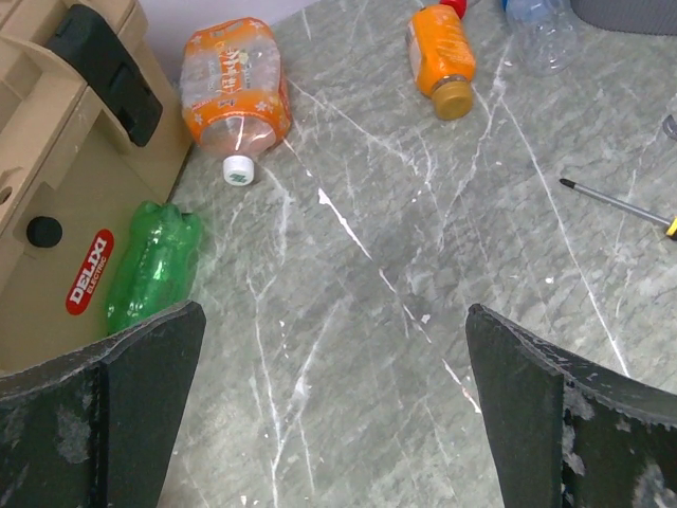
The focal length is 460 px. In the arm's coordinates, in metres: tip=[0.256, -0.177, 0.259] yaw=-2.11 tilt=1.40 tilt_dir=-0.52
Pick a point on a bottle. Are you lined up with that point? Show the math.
Bottle: at (236, 110)
Where the gripper would land, going straight down: (387, 428)
Gap right in the image: about -0.135 m
Gap up in the image: about 0.288 m
Image right, in the arm's axes = (cos(yaw), sin(yaw)) = (cos(-2.11), sin(-2.11)) = (-0.513, -0.858)
Image up, in the arm's axes = (-sin(yaw), cos(yaw)) = (0.858, -0.513)
Move = gap right * image right + gap up * image up = -0.135 * (-0.513, -0.858) + 0.288 * (0.858, -0.513) = (0.316, -0.032) m
New position = tip + move = (0.256, -0.177) + (0.316, -0.032) = (0.572, -0.209) m
Length of the move = sqrt(0.316^2 + (-0.032)^2) = 0.318 m
Lined up (within 0.02 m)? 0.318 >= 0.02, so no
